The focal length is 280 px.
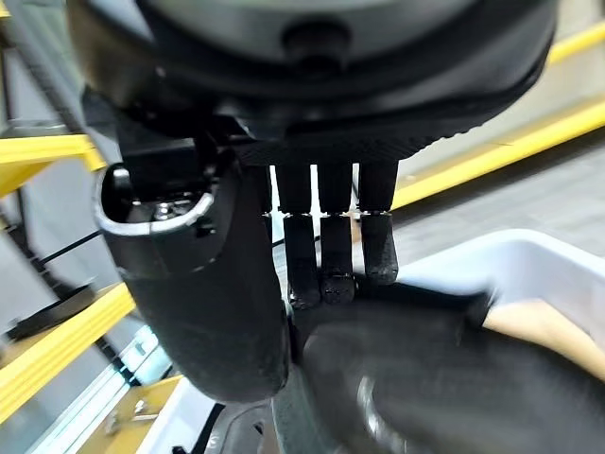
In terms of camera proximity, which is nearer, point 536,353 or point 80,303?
point 536,353

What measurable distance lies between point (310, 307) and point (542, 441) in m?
0.080

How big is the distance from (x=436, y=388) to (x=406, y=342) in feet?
0.070

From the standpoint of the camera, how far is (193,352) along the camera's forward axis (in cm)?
7.9

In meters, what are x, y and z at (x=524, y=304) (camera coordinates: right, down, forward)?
(0.282, 0.086, 0.360)

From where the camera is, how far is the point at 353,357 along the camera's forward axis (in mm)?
104

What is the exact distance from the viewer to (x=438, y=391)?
4.43 inches

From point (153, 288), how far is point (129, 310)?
724 mm

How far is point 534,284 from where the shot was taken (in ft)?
1.140

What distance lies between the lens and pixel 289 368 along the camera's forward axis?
99 millimetres

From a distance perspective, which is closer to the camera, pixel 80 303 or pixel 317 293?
pixel 317 293

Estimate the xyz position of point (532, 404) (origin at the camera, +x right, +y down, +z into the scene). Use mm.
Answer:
(71, 51, 86)

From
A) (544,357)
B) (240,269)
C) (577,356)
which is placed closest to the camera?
(240,269)

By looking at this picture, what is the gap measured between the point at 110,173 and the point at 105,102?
0.014 meters

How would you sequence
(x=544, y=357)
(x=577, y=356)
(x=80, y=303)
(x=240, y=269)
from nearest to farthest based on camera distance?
(x=240, y=269) < (x=544, y=357) < (x=577, y=356) < (x=80, y=303)

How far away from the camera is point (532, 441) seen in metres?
0.081

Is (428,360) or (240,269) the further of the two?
(428,360)

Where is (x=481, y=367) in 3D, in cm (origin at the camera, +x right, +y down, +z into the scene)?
(5.9, 4.3, 9.3)

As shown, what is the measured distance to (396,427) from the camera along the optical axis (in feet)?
0.340

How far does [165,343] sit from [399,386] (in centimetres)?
8.1

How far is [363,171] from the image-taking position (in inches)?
4.39

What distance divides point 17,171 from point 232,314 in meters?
0.799

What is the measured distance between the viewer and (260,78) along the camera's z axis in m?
0.049
